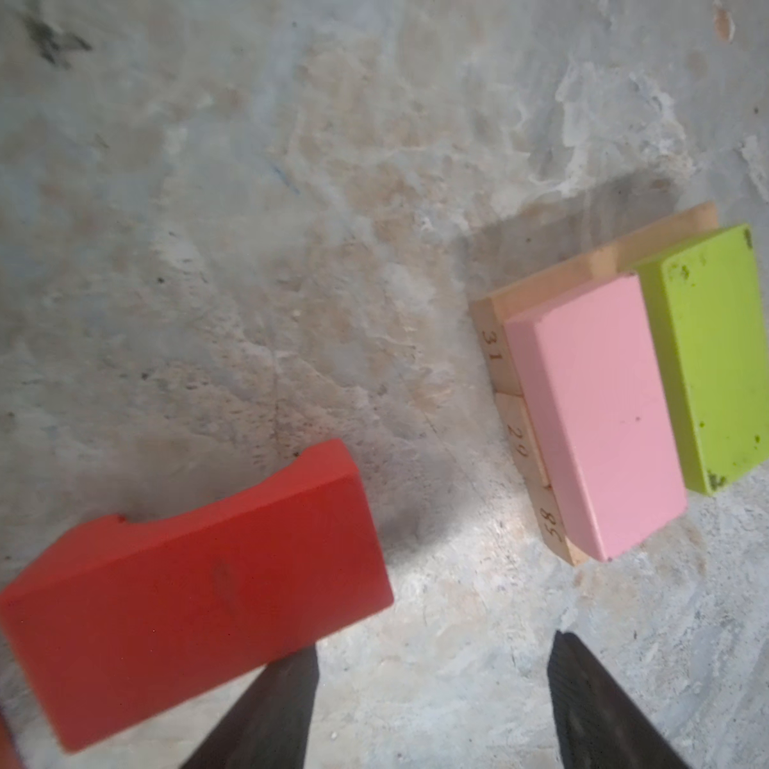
I'd like to know the width of the pink bar at <581, 340>. A rough figure will do.

The real-world width of the pink bar at <581, 340> is close to 3 centimeters.

How much does the pink bar at <581, 340> measure along its longest side? A rough figure will do.

The object referred to as the pink bar at <581, 340> is roughly 6 centimeters long.

Whats the length of the lime bar at <701, 279>
A rough figure will do.

The estimate for the length of the lime bar at <701, 279> is 6 centimeters.

